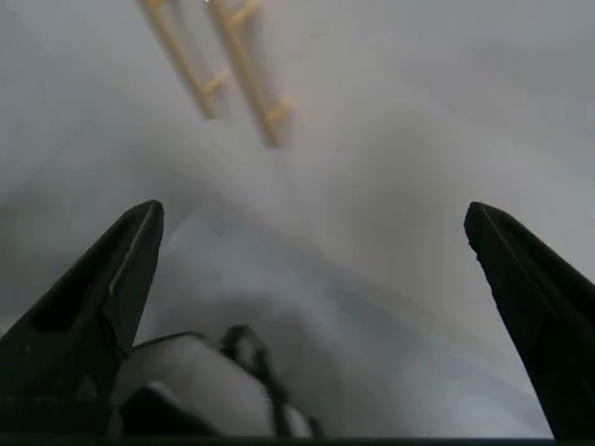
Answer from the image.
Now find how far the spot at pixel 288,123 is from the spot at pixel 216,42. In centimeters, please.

It's about 12.5 centimeters.

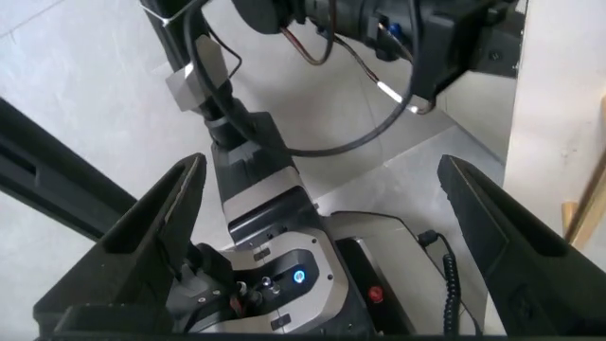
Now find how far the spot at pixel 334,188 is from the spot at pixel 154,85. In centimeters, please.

It's about 66.4 centimeters.

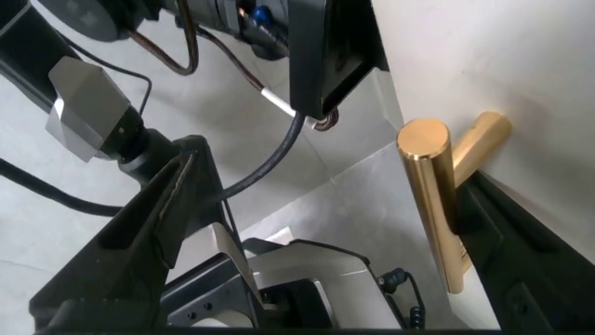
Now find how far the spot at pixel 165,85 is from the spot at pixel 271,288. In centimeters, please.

It's about 47.9 centimeters.

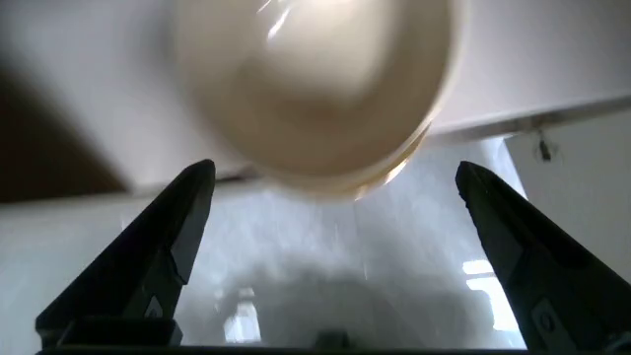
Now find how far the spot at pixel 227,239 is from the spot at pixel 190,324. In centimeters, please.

It's about 22.6 centimeters.

